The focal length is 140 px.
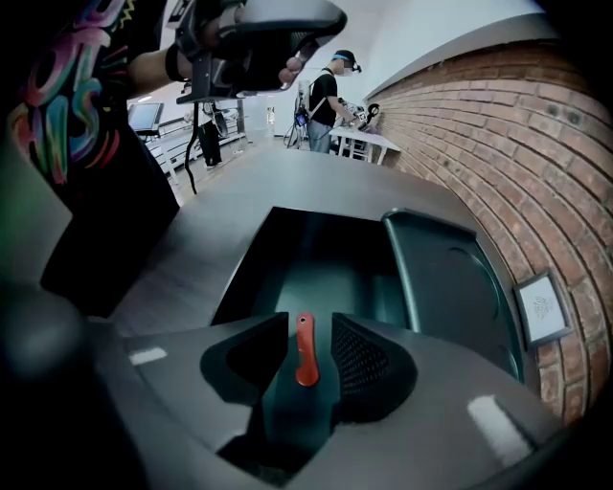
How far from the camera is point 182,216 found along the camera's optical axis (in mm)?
210

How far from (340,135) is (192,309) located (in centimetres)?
132.8

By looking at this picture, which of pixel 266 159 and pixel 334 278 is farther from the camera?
pixel 266 159

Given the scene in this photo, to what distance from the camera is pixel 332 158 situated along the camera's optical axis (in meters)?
0.47

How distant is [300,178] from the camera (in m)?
0.33

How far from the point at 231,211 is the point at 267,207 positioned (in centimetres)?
6.4

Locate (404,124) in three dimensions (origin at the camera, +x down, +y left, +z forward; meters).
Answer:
(-0.997, -0.803, 0.878)

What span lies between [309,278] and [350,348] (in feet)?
0.31

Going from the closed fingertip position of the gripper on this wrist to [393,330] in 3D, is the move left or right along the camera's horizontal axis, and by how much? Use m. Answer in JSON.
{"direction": "right", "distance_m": 0.049}

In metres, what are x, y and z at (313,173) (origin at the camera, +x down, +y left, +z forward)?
(-0.179, -0.011, 0.352)

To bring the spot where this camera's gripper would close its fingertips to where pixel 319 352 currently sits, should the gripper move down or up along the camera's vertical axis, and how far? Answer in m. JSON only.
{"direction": "down", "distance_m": 0.049}

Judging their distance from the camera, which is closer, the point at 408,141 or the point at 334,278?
the point at 334,278

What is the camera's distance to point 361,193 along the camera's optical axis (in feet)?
1.00

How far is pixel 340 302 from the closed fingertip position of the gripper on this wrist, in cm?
5.8

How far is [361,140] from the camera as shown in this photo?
0.99 m

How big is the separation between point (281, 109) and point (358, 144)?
11.169ft

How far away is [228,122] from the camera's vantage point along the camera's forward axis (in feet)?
9.34

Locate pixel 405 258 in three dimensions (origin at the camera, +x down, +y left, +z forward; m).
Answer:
(0.012, -0.073, 0.097)

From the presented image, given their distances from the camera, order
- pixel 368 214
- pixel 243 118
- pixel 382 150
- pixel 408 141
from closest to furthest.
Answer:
pixel 368 214 < pixel 408 141 < pixel 382 150 < pixel 243 118

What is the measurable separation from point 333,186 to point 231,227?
0.23 m

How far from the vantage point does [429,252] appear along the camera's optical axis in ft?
0.34

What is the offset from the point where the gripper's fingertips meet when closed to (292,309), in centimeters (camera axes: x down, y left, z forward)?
(1.6, 1.0, 3.3)

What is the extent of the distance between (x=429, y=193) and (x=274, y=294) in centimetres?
52.0

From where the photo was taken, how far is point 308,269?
171 mm

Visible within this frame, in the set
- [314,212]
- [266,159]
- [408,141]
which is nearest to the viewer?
[314,212]

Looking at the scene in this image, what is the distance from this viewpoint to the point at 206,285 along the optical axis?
0.462 ft

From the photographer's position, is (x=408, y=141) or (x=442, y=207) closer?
(x=442, y=207)
